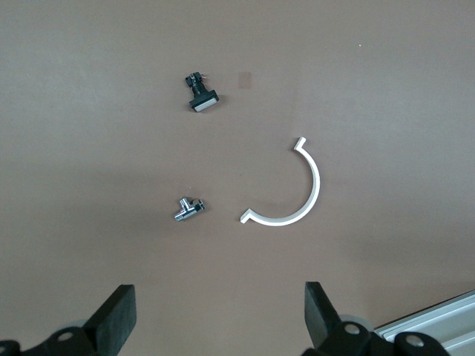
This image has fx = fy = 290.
The forward offset of the white C-shaped strip located at column 271, row 222 from the gripper's fingertips along the gripper's axis is 38.6 centimeters.
To grasp the white C-shaped strip located at column 271, row 222, the jaws have to slide right.
